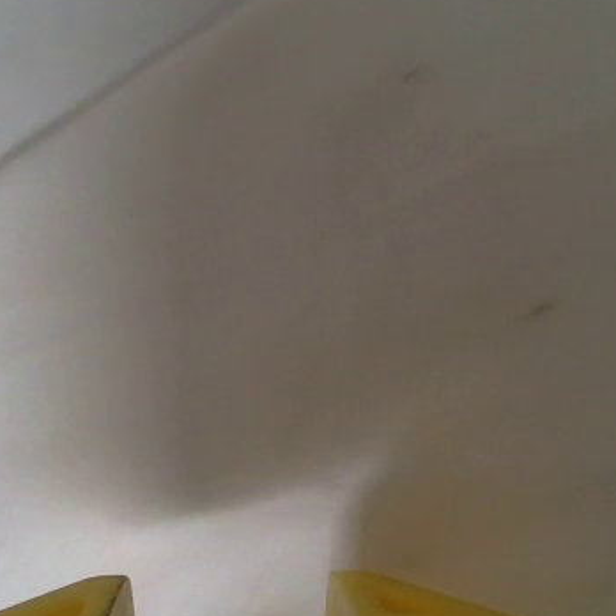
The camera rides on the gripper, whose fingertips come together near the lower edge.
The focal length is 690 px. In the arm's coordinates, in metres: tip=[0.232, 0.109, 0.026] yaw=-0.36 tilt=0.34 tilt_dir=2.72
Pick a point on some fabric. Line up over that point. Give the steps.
Fabric: at (397, 284)
Spot straight below the gripper: (263, 533)
Offset right in the picture ~ 0.017 m
Offset up in the picture ~ 0.043 m
Picture right, in the arm's axes = (cos(yaw), sin(yaw)) = (cos(-0.36), sin(-0.36)) = (0.936, -0.352)
Picture up, in the arm's axes = (-sin(yaw), cos(yaw)) = (0.352, 0.936)
Move = offset right * picture right + offset up * picture up = 0.017 * (0.936, -0.352) + 0.043 * (0.352, 0.936) = (0.031, 0.034) m
Goal = tip + move = (0.232, 0.109) + (0.031, 0.034) = (0.263, 0.143) m
Distance to move = sqrt(0.031**2 + 0.034**2) = 0.046 m
Lined up before moving (within 0.02 m)? 0.046 >= 0.02, so no
